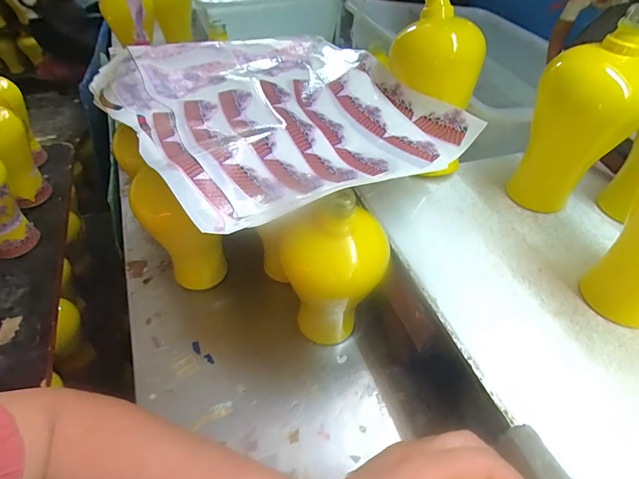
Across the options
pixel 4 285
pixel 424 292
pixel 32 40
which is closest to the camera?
pixel 424 292

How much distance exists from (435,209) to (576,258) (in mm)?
155

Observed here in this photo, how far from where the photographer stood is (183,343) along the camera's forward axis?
464 millimetres

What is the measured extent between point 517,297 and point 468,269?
2.02 inches

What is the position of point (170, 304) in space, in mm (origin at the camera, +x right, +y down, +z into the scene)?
(-191, 83, 500)

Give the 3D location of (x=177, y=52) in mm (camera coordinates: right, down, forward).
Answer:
(-172, -227, 475)

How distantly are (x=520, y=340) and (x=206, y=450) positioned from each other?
0.27 metres

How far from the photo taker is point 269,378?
1.447 ft

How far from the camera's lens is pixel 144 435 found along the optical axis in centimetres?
28.0

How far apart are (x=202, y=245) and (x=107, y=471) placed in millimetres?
246

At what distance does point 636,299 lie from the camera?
349 mm

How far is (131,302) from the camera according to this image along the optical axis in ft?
1.65

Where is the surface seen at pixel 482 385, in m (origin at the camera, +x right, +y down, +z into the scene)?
(0.133, 0.119, 0.318)

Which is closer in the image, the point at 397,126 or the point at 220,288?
the point at 397,126

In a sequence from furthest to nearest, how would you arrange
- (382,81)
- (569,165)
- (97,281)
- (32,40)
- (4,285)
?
(32,40)
(97,281)
(4,285)
(382,81)
(569,165)

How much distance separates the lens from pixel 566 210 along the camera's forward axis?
1.551 ft

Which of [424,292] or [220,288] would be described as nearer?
[424,292]

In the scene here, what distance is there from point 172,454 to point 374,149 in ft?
1.07

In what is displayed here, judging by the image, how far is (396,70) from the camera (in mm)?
449

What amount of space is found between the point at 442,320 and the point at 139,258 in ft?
1.37

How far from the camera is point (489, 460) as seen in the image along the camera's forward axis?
0.777ft

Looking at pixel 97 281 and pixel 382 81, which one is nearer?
pixel 382 81

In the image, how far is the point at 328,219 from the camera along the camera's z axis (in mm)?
339
